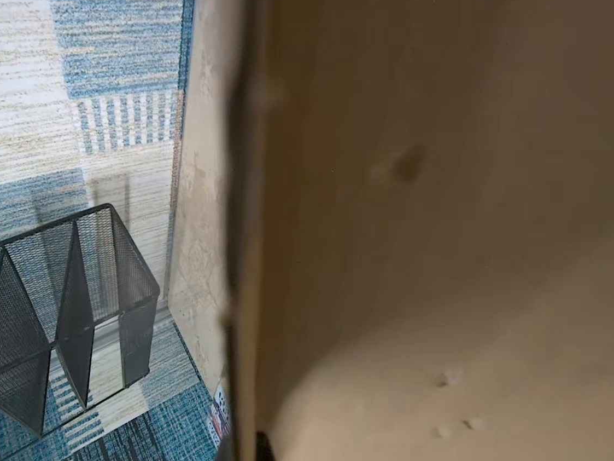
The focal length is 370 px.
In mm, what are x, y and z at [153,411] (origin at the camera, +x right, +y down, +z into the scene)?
(-296, 327, 656)

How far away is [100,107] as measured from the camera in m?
0.348

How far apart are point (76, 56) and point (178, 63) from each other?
0.098m

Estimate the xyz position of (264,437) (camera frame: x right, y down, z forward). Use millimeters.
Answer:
(-12, 50, 92)

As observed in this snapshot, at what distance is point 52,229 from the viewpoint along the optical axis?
357 millimetres

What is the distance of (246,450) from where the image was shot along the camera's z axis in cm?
8.1

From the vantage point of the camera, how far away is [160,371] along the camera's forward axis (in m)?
0.700

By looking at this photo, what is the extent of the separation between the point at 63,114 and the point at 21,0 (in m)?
0.100

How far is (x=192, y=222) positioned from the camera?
0.438m

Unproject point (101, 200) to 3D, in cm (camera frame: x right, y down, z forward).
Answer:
(-26.5, -3.6, 43.7)

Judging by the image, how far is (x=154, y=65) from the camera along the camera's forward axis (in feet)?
1.156

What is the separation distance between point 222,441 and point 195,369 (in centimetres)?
71.6

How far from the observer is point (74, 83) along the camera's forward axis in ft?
1.038

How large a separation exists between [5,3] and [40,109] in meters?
0.090

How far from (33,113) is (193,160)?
0.510 ft

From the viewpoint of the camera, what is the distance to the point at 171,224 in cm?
55.1

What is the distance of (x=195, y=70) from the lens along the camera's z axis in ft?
1.058

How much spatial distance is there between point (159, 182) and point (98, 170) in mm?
85
